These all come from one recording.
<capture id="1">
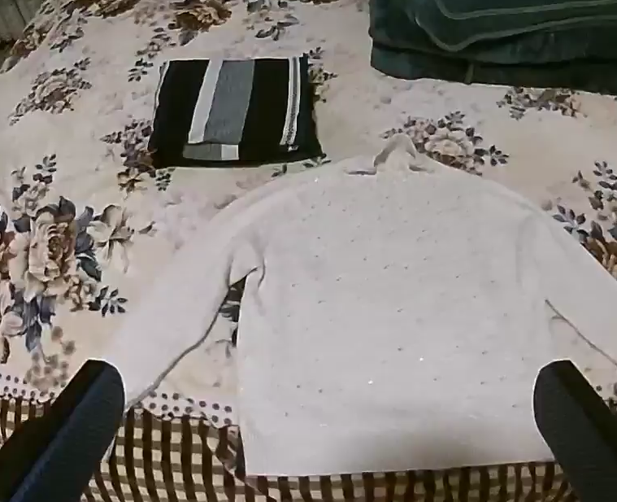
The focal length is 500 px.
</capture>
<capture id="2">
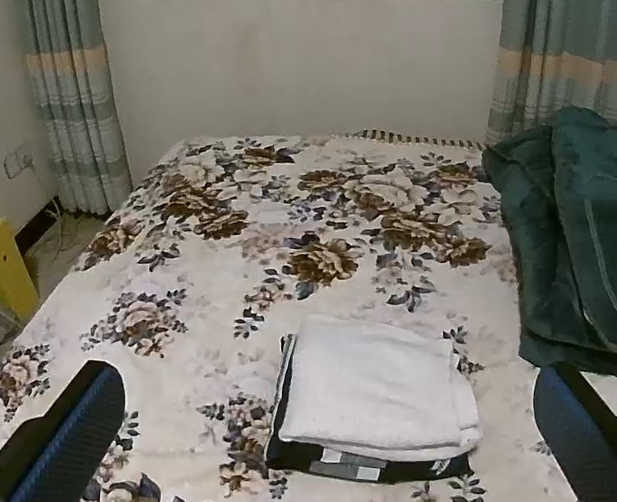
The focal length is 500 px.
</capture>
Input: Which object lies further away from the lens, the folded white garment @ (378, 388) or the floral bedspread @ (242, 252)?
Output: the floral bedspread
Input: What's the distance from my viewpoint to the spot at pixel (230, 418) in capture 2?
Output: roughly 0.794 metres
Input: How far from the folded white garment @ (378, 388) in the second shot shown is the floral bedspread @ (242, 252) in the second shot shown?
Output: roughly 0.559 metres
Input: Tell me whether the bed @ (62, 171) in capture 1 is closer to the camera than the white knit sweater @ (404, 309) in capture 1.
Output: no
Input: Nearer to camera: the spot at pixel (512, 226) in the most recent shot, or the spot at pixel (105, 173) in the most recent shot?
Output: the spot at pixel (512, 226) in the most recent shot
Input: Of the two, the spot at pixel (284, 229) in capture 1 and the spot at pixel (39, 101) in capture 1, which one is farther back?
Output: the spot at pixel (39, 101) in capture 1
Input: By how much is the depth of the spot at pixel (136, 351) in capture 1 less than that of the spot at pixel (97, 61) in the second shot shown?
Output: 1.034 metres
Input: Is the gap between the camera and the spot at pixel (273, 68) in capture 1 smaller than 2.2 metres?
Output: yes
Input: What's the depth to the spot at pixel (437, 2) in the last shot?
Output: roughly 1.449 metres
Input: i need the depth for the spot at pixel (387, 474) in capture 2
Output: roughly 0.670 metres
